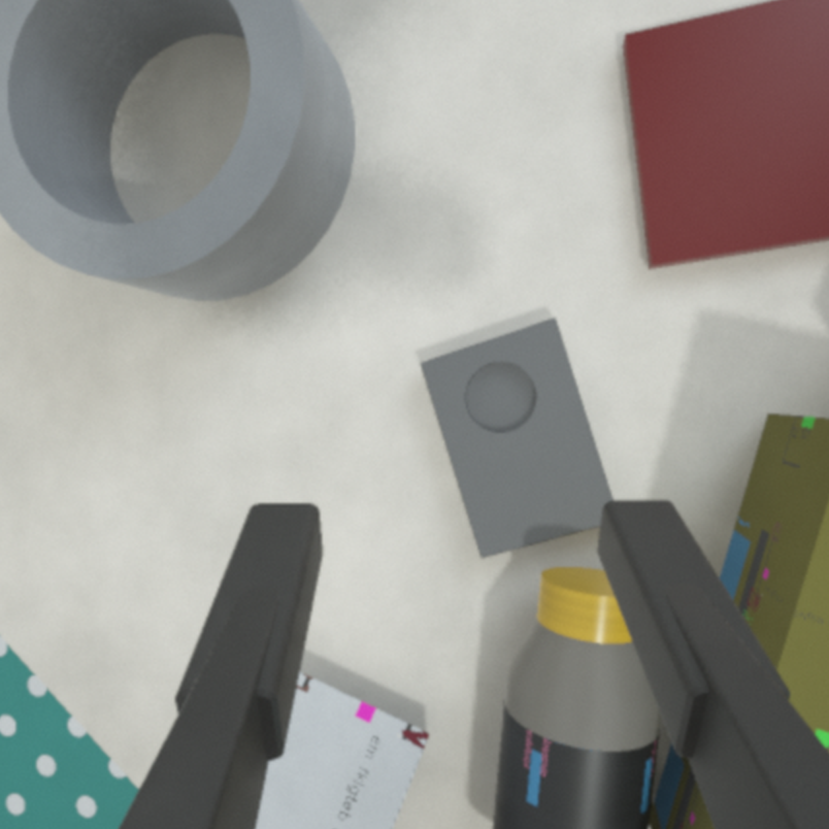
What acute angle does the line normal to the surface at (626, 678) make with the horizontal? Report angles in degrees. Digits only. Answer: 48
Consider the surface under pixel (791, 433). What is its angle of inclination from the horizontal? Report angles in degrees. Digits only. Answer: 90
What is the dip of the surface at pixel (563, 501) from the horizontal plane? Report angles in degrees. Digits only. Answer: 0
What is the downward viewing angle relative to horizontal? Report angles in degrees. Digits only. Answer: 79
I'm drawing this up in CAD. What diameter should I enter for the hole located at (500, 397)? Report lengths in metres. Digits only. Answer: 0.022
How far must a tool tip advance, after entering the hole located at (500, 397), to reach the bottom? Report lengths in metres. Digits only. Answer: 0.003
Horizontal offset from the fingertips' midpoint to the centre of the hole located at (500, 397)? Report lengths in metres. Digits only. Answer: 0.020
